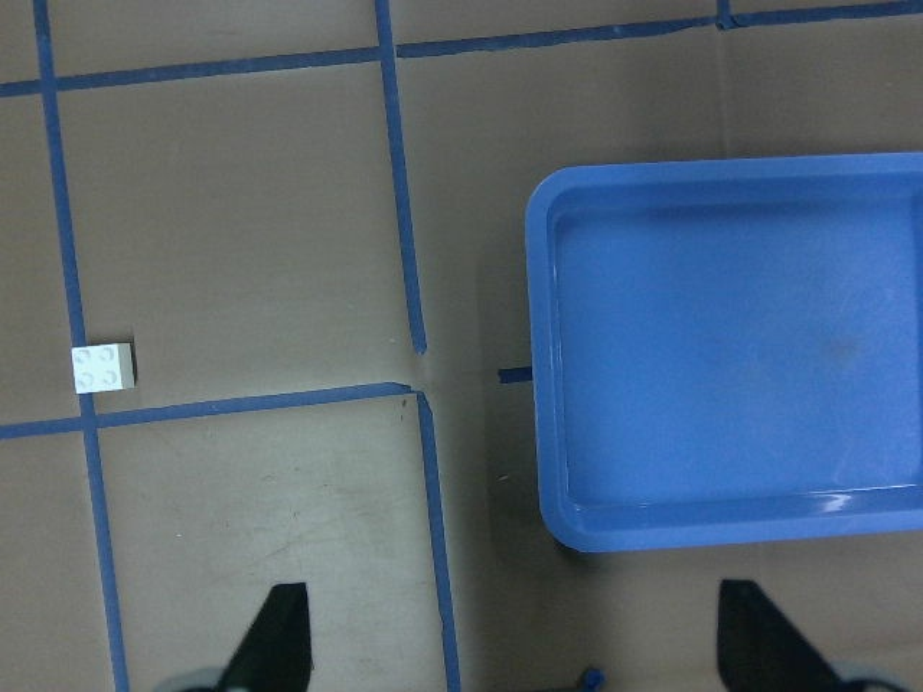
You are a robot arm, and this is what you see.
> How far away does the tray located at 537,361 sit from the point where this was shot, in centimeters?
45.6
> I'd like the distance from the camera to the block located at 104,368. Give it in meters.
0.475
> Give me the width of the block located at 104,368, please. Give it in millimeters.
43
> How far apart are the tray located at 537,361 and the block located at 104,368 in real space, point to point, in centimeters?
30.7
